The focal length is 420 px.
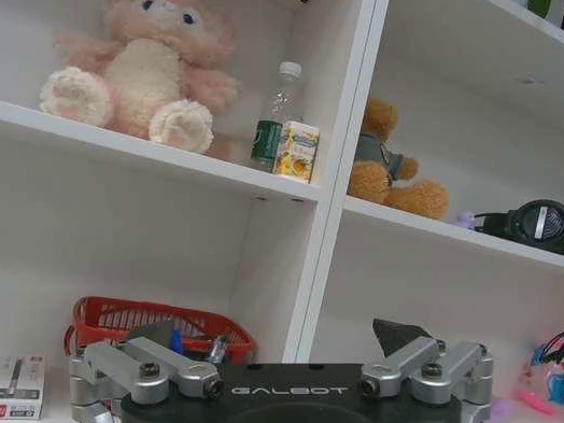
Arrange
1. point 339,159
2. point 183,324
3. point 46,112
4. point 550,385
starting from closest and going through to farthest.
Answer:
point 46,112, point 339,159, point 183,324, point 550,385

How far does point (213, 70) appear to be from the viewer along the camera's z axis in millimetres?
603

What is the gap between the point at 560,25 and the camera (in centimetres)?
93.0

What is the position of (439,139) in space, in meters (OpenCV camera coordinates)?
(0.332, -0.152, 0.920)

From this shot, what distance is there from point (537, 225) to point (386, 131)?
1.075 ft

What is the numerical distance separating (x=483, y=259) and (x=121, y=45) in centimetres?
86.5

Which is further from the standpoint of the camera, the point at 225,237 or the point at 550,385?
the point at 550,385

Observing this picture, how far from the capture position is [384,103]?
0.725 metres

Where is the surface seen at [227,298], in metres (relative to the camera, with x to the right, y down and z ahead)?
(-0.098, 0.157, 0.746)

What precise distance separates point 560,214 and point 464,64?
0.326 meters

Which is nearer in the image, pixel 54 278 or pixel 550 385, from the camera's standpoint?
pixel 54 278

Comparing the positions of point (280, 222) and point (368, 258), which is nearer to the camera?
point (280, 222)

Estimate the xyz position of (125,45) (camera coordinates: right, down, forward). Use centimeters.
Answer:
(-21.5, -22.8, 57.4)

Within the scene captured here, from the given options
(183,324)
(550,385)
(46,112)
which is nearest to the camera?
(46,112)

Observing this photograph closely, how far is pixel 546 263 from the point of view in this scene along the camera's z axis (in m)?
0.733

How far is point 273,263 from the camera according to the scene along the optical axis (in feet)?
2.029

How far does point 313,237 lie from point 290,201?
9.1 cm

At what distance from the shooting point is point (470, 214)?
76.3 cm

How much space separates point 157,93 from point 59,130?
0.161 metres

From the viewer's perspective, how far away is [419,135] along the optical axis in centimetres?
89.8

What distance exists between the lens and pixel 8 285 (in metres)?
0.602

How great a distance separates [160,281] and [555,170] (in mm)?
976

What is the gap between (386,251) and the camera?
0.877 m
